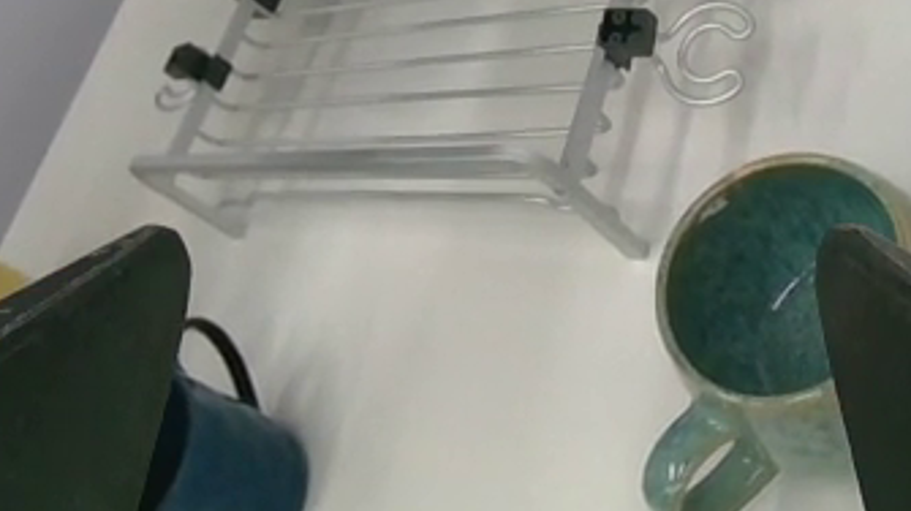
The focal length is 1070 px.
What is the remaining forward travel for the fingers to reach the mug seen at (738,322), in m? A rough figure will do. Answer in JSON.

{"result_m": 0.11}

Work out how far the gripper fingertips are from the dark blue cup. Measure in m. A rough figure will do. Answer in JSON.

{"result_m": 0.40}

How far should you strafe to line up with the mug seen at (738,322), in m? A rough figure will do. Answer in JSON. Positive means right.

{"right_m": 0.08}

